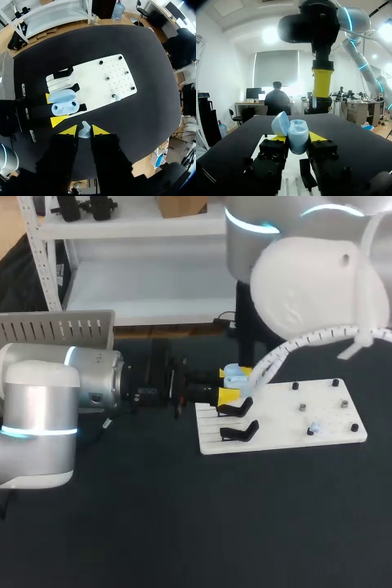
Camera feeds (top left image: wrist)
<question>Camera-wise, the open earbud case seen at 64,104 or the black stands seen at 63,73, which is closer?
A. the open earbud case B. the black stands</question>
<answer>A.</answer>
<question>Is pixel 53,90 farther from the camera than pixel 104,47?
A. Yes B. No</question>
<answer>B.</answer>
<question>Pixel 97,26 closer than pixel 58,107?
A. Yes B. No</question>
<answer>B.</answer>
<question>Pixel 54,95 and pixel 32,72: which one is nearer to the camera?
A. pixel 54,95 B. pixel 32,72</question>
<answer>A.</answer>
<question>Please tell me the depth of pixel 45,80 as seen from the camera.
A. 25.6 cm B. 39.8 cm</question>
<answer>A.</answer>
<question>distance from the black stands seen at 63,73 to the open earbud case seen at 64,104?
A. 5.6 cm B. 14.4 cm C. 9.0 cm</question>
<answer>B.</answer>
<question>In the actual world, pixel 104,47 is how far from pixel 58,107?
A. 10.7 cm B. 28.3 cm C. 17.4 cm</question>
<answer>B.</answer>
